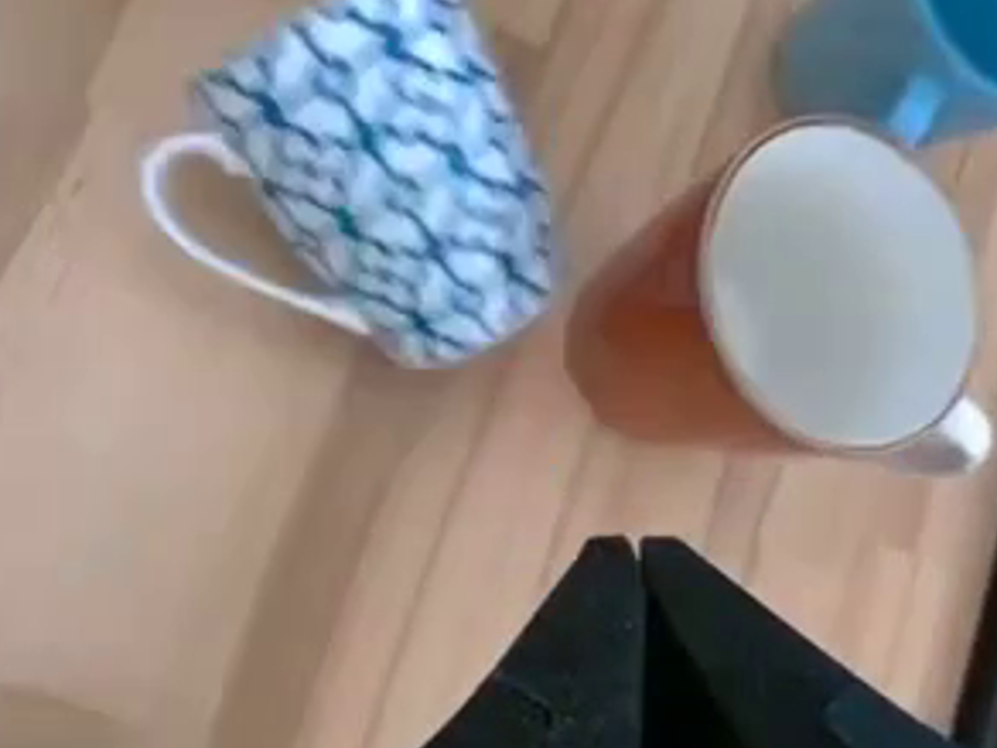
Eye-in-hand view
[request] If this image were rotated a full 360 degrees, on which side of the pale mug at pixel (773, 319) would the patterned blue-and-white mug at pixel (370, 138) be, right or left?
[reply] left
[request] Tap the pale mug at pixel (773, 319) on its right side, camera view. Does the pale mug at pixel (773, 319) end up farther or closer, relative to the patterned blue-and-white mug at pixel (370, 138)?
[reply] closer
